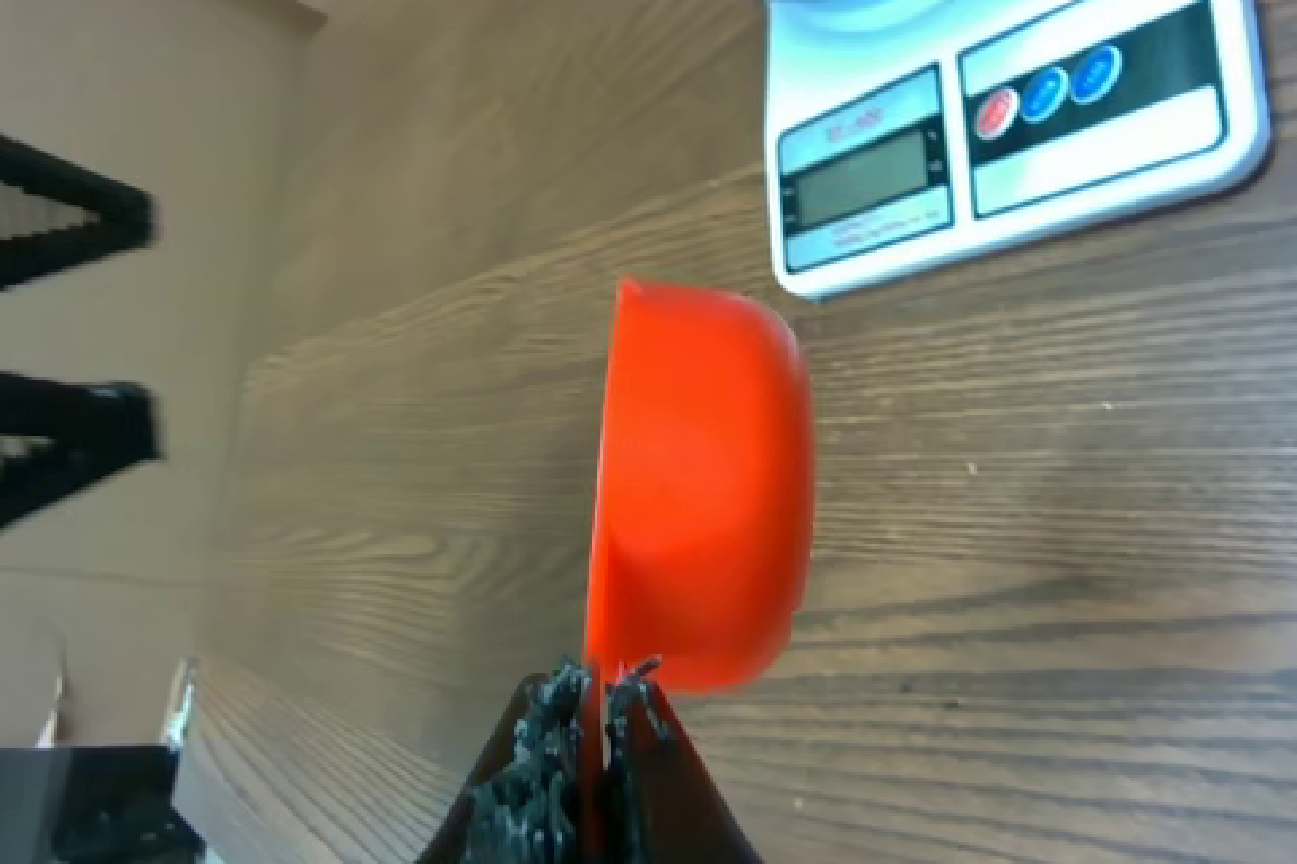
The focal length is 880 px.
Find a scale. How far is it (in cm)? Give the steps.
Position in the image: (1015, 98)
Opposite edges: (767, 147), (1256, 17)
Apparent size = √((1256 − 767)² + (147 − 17)²) = 506 px
Real size ≈ 15.4 cm
Distance from the camera = focal length × real size / apparent size = 880 × 15.4 / 506 = 26.8 cm
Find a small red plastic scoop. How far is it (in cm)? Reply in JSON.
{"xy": [700, 558], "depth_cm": 11.2}
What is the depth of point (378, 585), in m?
0.57
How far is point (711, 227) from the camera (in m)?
0.39
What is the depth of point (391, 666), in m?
0.53
